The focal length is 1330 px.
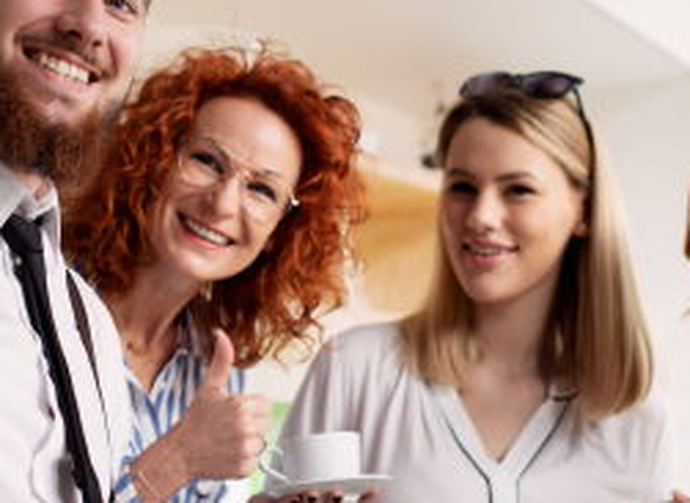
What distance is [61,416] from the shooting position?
1.01 m

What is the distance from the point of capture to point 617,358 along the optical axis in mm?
1925

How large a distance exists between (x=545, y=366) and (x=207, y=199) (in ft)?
1.94

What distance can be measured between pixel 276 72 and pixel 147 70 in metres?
0.43

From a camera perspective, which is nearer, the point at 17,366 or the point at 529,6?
the point at 17,366

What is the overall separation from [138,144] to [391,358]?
1.64 feet

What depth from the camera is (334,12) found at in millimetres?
2814

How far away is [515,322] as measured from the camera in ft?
6.61

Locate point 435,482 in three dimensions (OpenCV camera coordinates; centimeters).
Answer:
(13, 32, 184)

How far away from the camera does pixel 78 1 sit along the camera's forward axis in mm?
1135

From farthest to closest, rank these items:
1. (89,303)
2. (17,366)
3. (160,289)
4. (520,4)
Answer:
1. (520,4)
2. (160,289)
3. (89,303)
4. (17,366)

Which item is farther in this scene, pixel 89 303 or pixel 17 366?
pixel 89 303

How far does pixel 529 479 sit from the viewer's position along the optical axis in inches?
72.6

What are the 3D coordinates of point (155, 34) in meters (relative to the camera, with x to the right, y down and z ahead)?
(-0.39, -0.45, 2.73)

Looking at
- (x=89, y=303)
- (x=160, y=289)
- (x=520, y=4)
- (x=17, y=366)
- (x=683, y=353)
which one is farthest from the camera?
(x=683, y=353)

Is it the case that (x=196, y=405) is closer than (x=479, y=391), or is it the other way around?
(x=196, y=405)

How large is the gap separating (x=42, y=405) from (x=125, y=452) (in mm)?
346

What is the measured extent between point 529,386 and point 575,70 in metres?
1.67

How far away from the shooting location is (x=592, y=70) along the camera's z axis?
344cm

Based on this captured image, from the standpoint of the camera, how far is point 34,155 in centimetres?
107

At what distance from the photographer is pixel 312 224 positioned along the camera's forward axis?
196cm

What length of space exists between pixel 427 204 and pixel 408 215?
104 millimetres

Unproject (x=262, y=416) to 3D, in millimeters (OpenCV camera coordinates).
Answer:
(-89, 177, 1418)
